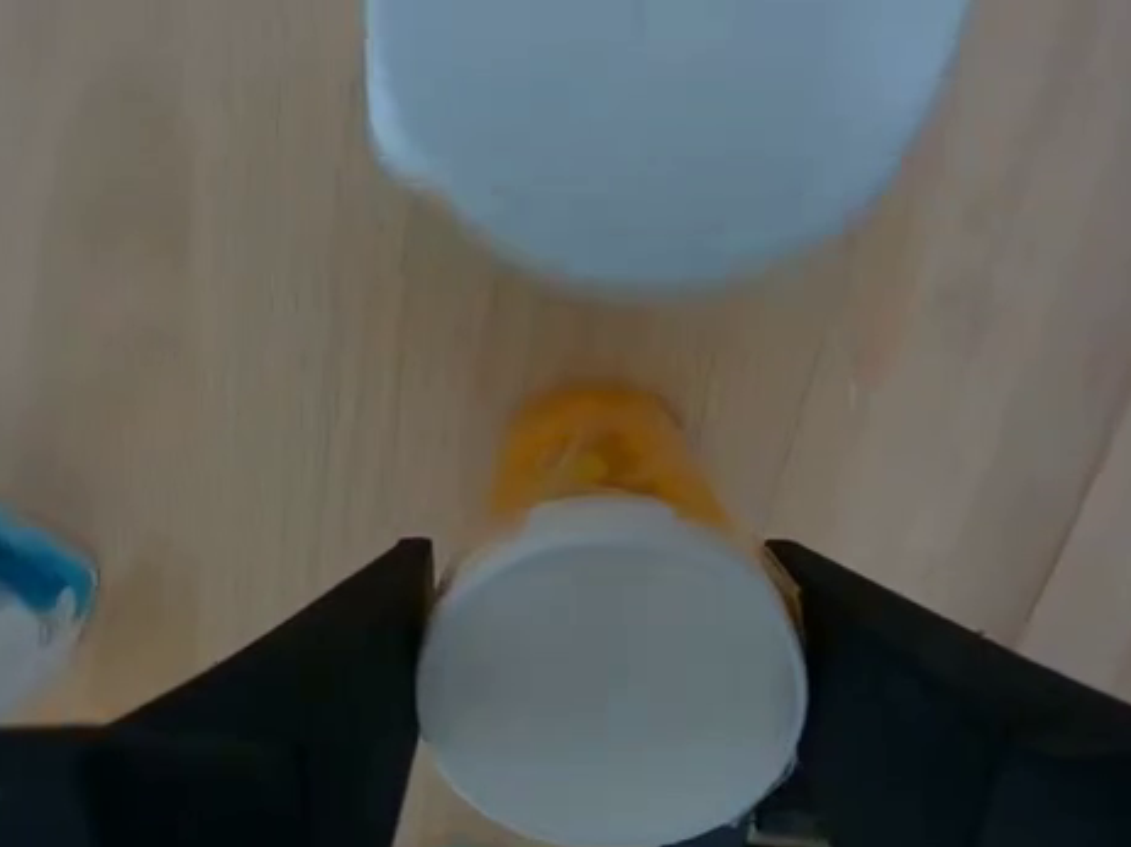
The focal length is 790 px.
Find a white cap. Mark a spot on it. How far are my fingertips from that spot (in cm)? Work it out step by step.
Where the fingertips would meet: at (608, 584), depth ~ 11.0 cm
White cap: at (614, 674), depth ~ 8.5 cm
Ahead = object depth - fingertip depth = 8.5 - 11.0 = -2.5 cm
Right of the fingertips ~ -0.2 cm
Down from the fingertips ~ 0.6 cm
Distance = sqrt(ahead**2 + right**2 + down**2) = sqrt((-2.5)**2 + (-0.2)**2 + 0.6**2) = 2.6 cm
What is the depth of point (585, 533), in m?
0.082
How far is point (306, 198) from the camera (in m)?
0.136
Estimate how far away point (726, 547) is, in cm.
8.3
